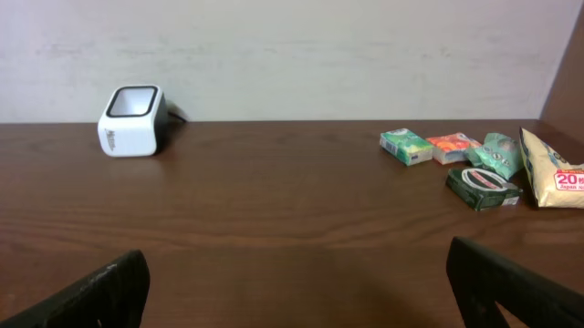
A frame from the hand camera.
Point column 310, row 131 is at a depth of 582 millimeters.
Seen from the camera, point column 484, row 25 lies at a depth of 540 millimeters.
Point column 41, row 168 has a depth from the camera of 468 millimeters.
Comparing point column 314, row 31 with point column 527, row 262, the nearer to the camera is point column 527, row 262.
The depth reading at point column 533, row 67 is 578 millimeters.
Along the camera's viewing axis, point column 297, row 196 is 404 millimeters out.
